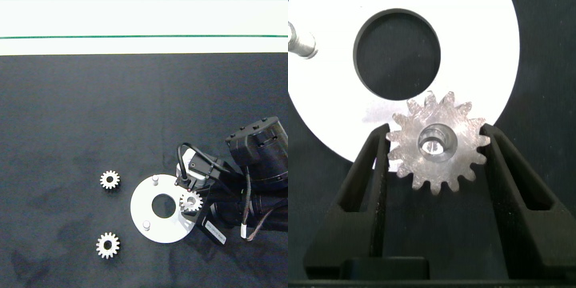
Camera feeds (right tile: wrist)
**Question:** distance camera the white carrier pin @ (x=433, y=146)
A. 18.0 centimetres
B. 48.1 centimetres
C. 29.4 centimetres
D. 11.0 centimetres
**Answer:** D. 11.0 centimetres

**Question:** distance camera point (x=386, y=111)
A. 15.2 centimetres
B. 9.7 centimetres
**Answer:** A. 15.2 centimetres

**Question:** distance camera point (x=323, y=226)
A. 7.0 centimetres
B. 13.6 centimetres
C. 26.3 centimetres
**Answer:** A. 7.0 centimetres

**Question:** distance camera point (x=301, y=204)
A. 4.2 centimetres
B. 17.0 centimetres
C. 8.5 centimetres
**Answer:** B. 17.0 centimetres

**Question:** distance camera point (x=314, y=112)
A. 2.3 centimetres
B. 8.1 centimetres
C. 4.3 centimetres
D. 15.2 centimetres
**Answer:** D. 15.2 centimetres

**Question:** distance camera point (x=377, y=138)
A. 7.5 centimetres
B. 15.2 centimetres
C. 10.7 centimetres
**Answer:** C. 10.7 centimetres

